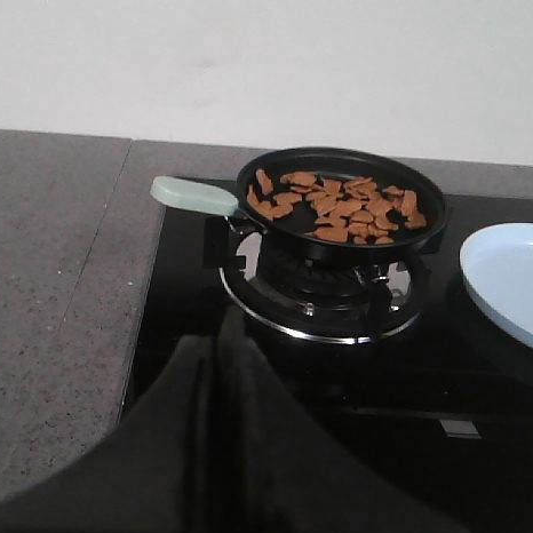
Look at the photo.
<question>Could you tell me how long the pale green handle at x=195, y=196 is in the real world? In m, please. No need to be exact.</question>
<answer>0.06 meters.</answer>
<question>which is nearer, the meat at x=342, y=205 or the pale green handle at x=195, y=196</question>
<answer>The pale green handle.</answer>
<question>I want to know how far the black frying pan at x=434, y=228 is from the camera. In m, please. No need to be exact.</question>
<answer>0.41 meters.</answer>
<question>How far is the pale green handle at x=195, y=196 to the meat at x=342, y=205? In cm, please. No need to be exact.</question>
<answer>15 centimeters.</answer>
